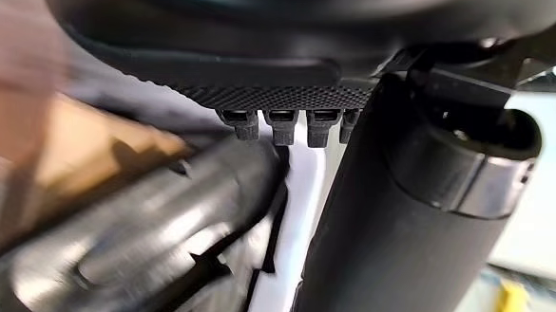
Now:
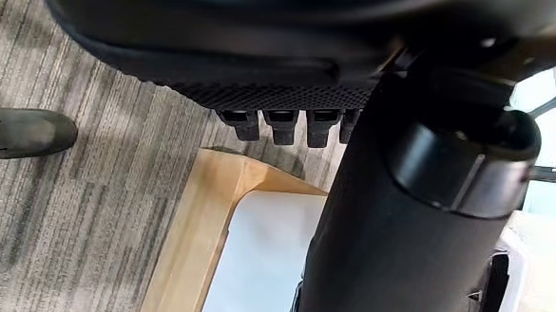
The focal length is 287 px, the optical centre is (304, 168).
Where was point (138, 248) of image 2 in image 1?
out of view
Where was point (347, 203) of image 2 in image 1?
on the gripper
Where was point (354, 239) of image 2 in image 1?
on the gripper
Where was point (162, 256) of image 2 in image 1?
out of view
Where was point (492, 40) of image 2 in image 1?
on the gripper
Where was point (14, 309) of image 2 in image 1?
out of view
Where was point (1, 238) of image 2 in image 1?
out of view
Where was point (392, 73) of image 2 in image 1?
on the gripper
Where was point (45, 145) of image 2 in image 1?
out of view
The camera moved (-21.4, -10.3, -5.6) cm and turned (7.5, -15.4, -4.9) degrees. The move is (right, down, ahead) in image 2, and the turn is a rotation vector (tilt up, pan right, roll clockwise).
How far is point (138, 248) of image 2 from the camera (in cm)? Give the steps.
Same point in image 1: out of view, so can't triangulate
Depth ≈ 51.3 cm
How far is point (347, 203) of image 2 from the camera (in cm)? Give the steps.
Same point in image 1: it moves with the camera, so can't triangulate
Depth ≈ 7.4 cm
